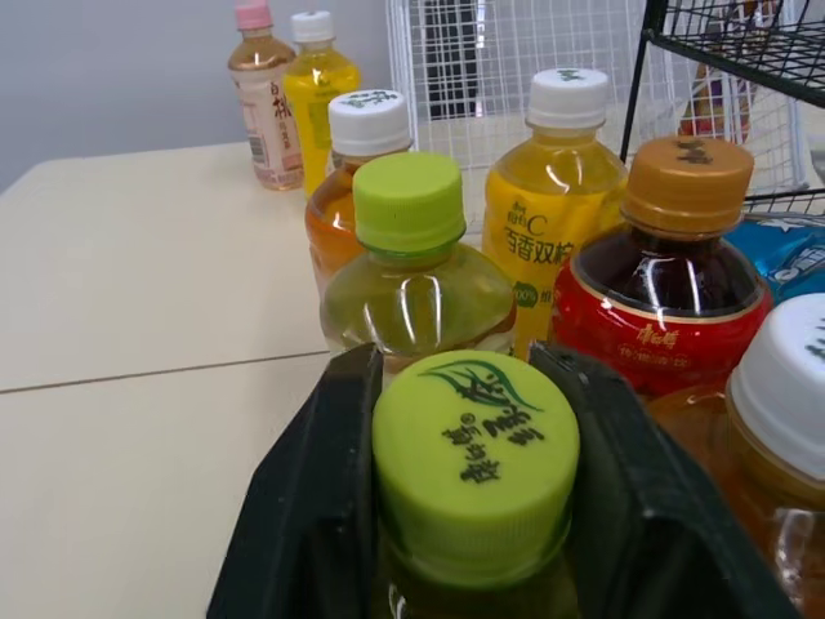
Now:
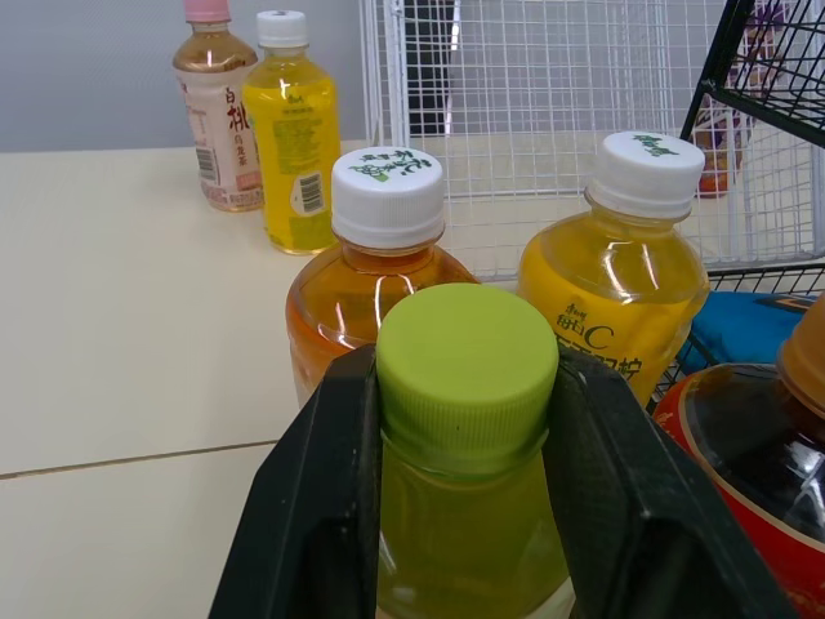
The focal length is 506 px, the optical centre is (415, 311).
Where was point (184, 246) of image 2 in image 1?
[241, 219]
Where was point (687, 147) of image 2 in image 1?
[596, 74]
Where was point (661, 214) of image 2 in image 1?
[578, 125]
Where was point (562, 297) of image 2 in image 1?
[510, 198]
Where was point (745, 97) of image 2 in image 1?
[678, 40]
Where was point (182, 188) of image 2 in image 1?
[238, 175]
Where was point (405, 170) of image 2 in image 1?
[377, 101]
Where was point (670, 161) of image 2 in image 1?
[578, 83]
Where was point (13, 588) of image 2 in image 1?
[125, 447]
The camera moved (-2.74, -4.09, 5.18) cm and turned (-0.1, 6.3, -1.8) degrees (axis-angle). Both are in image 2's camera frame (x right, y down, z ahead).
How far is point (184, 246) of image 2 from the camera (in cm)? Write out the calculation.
Same point in image 1: (241, 219)
Lens distortion: small
With the camera's turn undone = (241, 219) rotated by (0.1, -6.3, 1.8) degrees = (179, 207)
Disparity in y = 207 − 246 = -39 px
Pixels from centre = 207 − 311 = -104 px
Depth = (focal length × move down − pixels from centre × move ahead) / disparity = (506 × (-4.09) − (-104) × 5.18) / (-39) = (-2069.54 − (-538.72)) / (-39) = -1530.82 / (-39) = 39.3 cm
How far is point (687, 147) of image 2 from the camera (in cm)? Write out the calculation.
Same point in image 1: (596, 74)
Lens distortion: small
With the camera's turn undone = (596, 74) rotated by (0.1, -6.3, 1.8) degrees = (543, 86)
Disparity in x = 543 − 687 = -144 px
Pixels from centre = 543 − 415 = 128 px
Depth = (focal length × move right − pixels from centre × move ahead) / disparity = (506 × (-2.74) − 128 × 5.18) / (-144) = (-1386.44 − 663.04) / (-144) = -2049.48 / (-144) = 14.2 cm
